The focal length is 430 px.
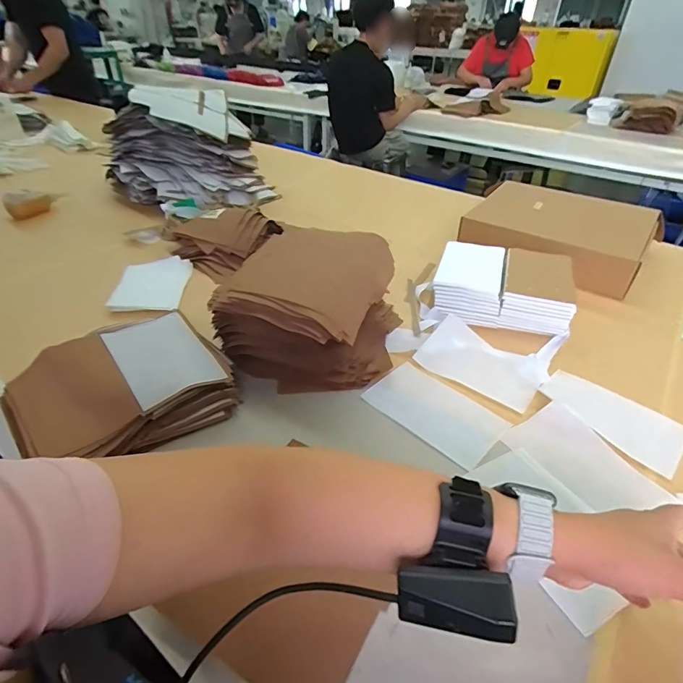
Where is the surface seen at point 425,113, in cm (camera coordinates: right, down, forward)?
(45.8, -123.6, 231.4)

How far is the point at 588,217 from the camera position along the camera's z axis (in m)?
0.949

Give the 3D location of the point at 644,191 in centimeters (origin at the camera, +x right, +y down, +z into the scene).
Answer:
(147.1, -72.9, 207.0)

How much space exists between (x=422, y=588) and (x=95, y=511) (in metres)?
0.194

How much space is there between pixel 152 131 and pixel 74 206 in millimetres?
292

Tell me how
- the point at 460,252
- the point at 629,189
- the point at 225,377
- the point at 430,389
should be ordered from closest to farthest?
the point at 225,377 < the point at 430,389 < the point at 460,252 < the point at 629,189

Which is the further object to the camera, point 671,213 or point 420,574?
point 671,213

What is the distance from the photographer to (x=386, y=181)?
1.431 metres

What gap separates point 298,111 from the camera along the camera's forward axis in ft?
8.580

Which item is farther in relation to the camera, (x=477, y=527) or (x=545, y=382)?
(x=545, y=382)

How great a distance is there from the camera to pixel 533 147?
7.622ft

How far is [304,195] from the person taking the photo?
1.372 m

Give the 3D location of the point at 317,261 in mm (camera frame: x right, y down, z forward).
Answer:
(-39, -128, 679)

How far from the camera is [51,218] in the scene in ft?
3.527

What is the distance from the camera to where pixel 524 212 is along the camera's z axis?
3.258ft

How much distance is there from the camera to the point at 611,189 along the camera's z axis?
2.189 metres

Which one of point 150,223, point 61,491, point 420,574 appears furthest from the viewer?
point 150,223

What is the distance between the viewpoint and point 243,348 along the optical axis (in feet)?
2.090

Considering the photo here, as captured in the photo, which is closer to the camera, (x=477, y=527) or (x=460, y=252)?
(x=477, y=527)

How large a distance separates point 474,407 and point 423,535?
0.344 meters

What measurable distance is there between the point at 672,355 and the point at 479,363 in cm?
32.5

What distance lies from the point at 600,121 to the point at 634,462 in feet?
7.851

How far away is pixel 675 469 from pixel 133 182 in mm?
1292
